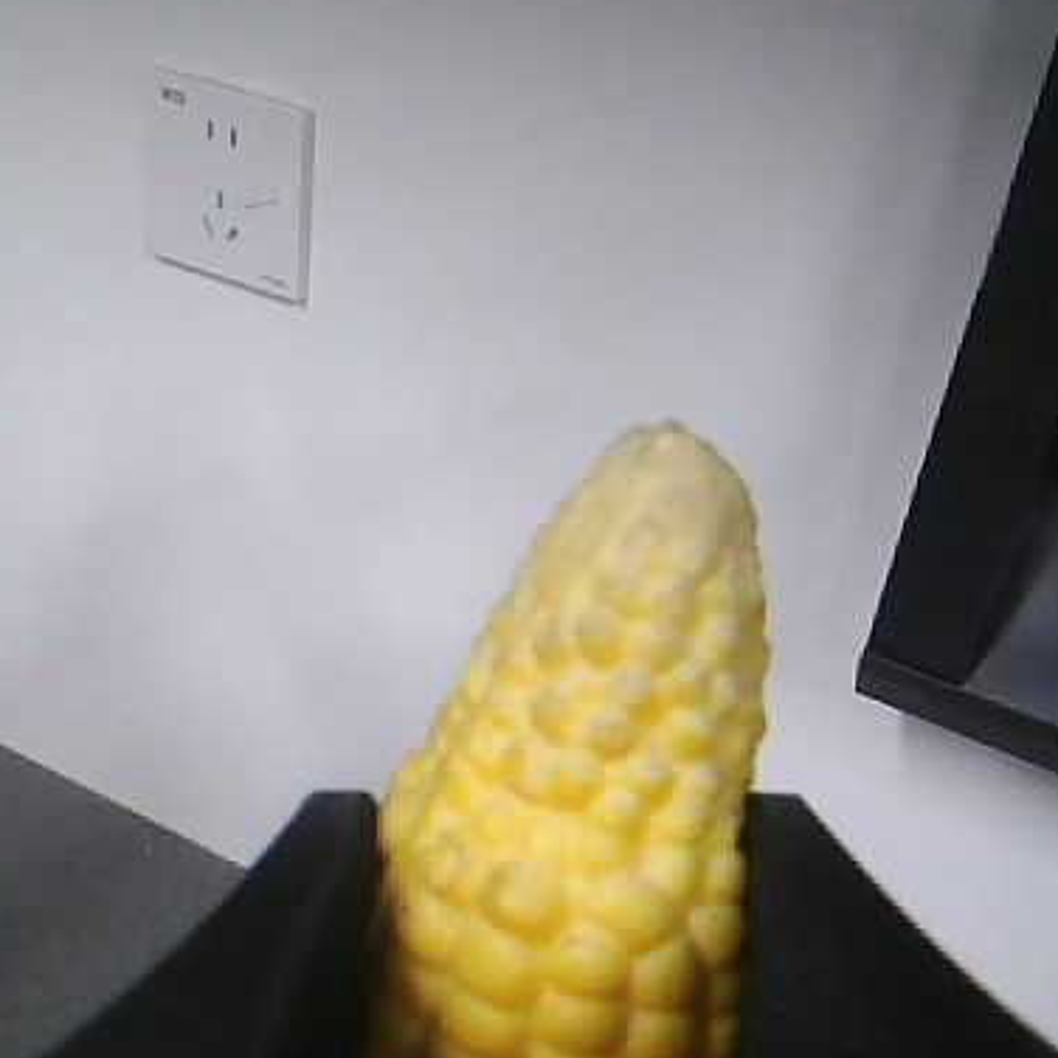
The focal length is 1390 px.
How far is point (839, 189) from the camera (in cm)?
51.3
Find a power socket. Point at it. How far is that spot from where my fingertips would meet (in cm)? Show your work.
Where the fingertips would meet: at (563, 901), depth ~ 12.0 cm
Power socket: at (229, 184), depth ~ 63.6 cm
Ahead = object depth - fingertip depth = 63.6 - 12.0 = 51.6 cm
Right of the fingertips ~ -15.2 cm
Down from the fingertips ~ -19.9 cm
Distance = sqrt(ahead**2 + right**2 + down**2) = sqrt(51.6**2 + (-15.2)**2 + (-19.9)**2) = 57.4 cm
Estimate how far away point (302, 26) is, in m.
0.59
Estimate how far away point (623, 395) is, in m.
0.59
